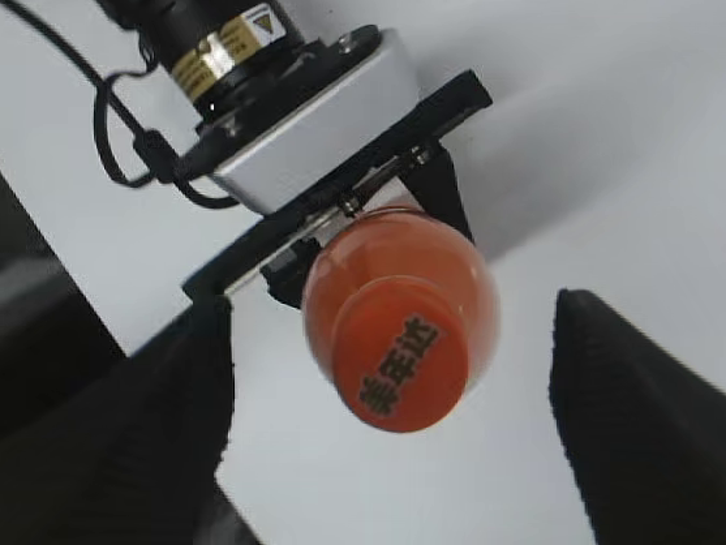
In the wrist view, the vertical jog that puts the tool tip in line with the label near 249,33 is 0.030 m up.
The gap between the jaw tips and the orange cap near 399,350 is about 0.018 m.
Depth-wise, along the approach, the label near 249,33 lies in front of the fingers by 0.169 m.
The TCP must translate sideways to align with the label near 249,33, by 0.057 m left.
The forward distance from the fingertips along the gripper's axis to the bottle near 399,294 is 0.021 m.
